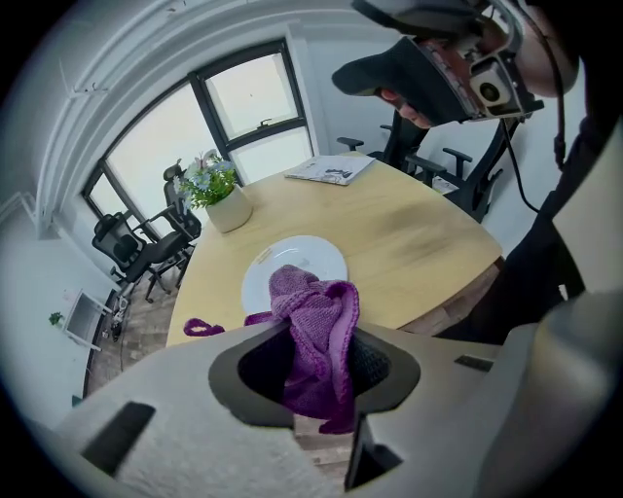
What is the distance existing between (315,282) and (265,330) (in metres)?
0.048

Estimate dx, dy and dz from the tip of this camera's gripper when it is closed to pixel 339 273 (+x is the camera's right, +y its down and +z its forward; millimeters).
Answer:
(27, -18, 74)

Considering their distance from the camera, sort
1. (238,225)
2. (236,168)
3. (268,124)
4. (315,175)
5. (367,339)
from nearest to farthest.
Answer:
(367,339) < (238,225) < (315,175) < (268,124) < (236,168)

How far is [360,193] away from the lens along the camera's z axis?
314 millimetres

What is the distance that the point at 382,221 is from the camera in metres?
0.241

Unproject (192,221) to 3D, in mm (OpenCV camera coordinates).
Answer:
(-1205, -252, 1233)

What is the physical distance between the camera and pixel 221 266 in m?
0.262

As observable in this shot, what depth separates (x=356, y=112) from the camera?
1.052 metres

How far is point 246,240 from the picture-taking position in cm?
29.6

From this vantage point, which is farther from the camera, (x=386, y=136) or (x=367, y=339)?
(x=386, y=136)

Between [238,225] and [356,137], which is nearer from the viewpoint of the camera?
[238,225]

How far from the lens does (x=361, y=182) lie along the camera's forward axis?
34.5 cm

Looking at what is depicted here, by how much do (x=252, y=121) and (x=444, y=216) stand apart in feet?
5.729

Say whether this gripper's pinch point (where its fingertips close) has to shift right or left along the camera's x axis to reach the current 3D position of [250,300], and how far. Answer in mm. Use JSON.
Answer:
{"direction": "left", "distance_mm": 94}

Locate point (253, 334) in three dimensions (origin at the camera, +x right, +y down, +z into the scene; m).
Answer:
(-0.032, 0.049, 0.071)

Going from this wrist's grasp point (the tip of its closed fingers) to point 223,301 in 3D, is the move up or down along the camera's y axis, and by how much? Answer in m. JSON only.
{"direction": "down", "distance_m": 0.035}

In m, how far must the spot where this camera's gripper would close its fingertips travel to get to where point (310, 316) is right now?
0.036

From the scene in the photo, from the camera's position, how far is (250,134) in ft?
3.986

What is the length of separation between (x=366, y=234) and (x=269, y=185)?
1.294ft

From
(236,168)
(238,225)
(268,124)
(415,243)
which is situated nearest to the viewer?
(415,243)

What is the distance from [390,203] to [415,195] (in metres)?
0.066

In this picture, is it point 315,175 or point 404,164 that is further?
point 404,164

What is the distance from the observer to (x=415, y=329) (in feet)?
0.444

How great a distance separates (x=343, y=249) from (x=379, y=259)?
5.5 cm

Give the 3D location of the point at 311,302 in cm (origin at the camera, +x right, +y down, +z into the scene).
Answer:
(0.0, 3.4, 8.4)

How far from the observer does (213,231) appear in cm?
36.6

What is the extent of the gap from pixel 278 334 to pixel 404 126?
1083 millimetres
